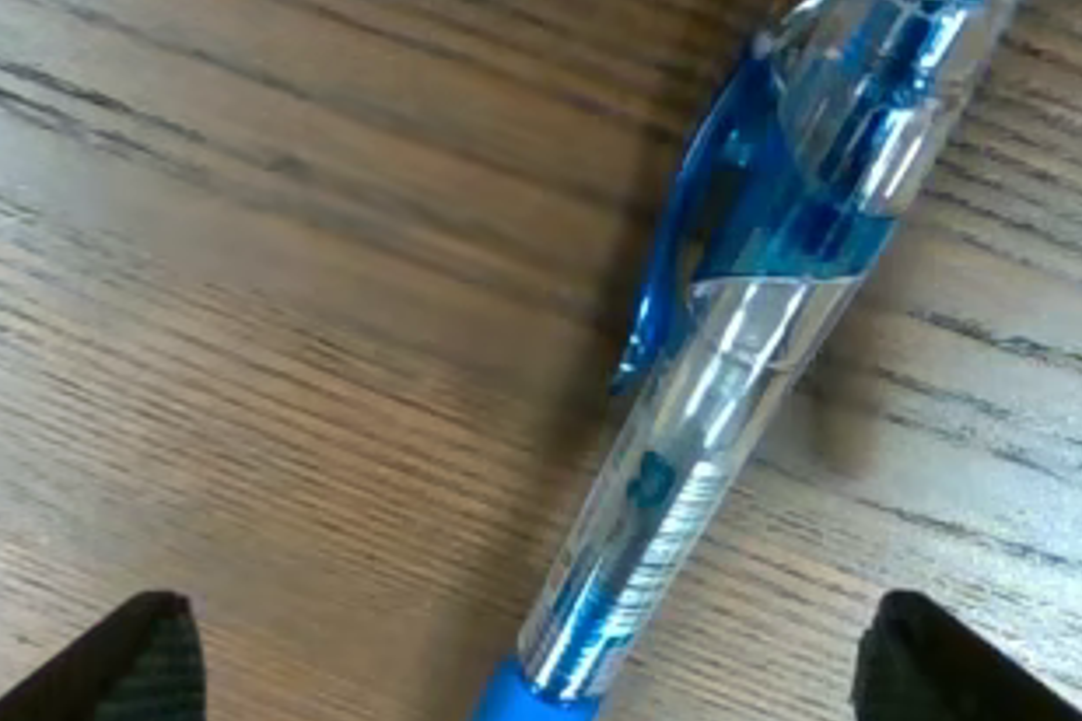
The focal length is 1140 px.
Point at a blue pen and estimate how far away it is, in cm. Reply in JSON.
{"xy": [828, 124], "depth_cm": 7.8}
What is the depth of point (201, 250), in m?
0.106
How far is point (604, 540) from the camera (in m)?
0.104
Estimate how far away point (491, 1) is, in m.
0.088
